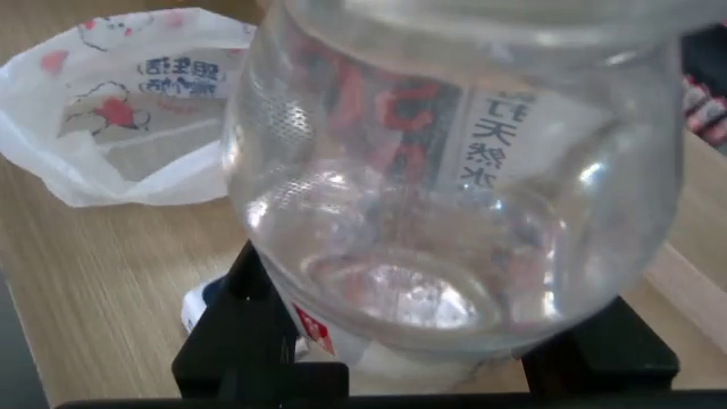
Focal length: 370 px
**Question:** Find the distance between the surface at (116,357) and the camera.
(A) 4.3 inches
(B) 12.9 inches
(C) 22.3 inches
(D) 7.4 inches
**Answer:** B

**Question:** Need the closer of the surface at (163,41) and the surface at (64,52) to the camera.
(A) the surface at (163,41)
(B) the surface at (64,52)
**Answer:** B

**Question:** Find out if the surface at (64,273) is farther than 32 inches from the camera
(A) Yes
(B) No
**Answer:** B

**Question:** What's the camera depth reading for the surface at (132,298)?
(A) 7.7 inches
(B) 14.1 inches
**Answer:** B

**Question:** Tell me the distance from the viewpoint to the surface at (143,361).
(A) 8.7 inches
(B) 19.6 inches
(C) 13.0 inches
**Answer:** C

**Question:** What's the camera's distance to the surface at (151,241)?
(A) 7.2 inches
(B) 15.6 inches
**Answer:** B

